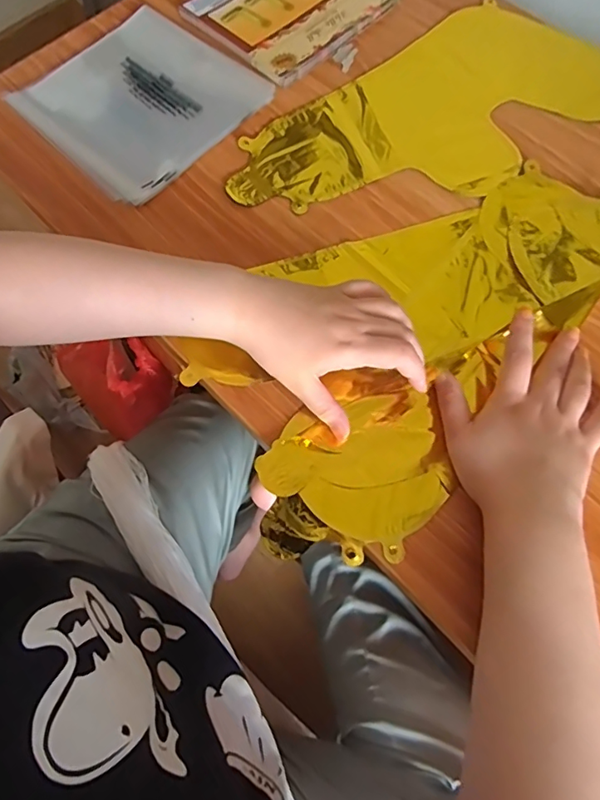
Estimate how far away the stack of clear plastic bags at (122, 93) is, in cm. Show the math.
Edges: (5, 98), (273, 85)
True span: about 28.0 cm
Span in pixels = sqrt((273 - 5)^2 + (98 - 85)^2) = 268 px
Focal length: about 520 px
Distance from the camera = focal length * true span / span in pixels = 520 * 28.0 / 268 = 54.3 cm
